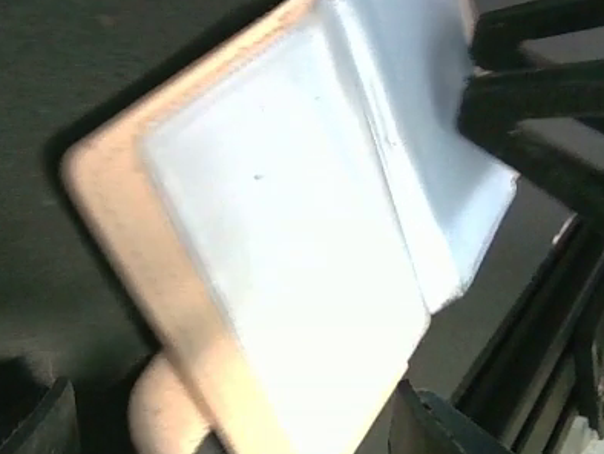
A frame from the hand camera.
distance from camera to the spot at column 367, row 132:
150 mm.
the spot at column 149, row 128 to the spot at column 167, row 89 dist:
10 mm.
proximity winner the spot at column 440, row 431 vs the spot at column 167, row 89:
The spot at column 440, row 431.
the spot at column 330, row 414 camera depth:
148 mm.
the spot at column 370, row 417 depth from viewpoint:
164 mm.
